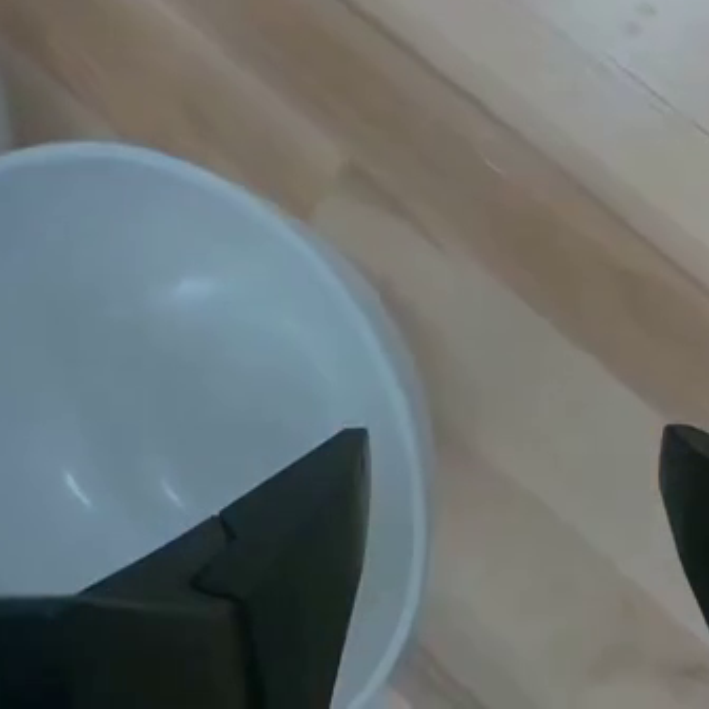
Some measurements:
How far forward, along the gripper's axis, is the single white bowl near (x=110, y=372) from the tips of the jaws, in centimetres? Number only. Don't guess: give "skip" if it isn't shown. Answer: 9.8
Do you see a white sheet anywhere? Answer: No
